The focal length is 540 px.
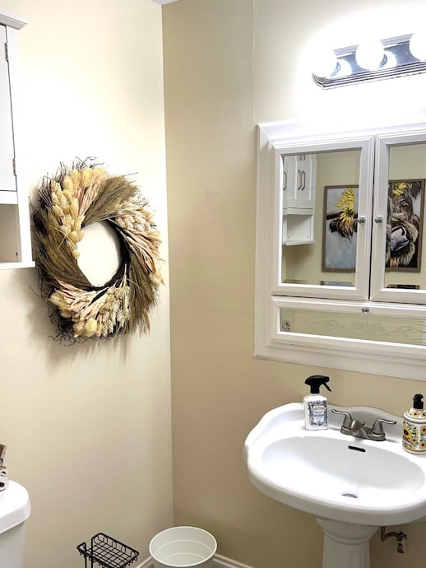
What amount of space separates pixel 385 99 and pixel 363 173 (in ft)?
0.77

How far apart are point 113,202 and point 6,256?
47 centimetres

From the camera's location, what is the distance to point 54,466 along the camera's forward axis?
5.93ft

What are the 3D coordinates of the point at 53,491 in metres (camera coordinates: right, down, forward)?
(-0.55, 0.71, 1.81)

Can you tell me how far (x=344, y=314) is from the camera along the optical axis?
186cm

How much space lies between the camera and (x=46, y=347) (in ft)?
5.78

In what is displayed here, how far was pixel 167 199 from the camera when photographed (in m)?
2.26

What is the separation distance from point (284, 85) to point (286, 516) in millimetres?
1614

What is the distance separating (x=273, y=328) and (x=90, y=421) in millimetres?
756

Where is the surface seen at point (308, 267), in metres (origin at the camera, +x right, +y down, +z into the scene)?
(0.34, -0.06, 1.92)

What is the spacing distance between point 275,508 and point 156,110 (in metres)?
1.65

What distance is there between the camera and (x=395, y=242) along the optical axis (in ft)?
5.71

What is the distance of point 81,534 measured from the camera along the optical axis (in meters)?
1.92

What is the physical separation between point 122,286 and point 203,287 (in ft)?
1.28

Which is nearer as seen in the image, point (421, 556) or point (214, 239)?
point (421, 556)

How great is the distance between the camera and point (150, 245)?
6.62ft

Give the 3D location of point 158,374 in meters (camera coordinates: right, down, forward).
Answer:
(-0.23, 0.38, 2.27)

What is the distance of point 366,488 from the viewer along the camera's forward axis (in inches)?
67.7

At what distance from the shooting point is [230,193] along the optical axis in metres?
2.09

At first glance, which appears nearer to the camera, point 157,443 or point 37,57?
point 37,57
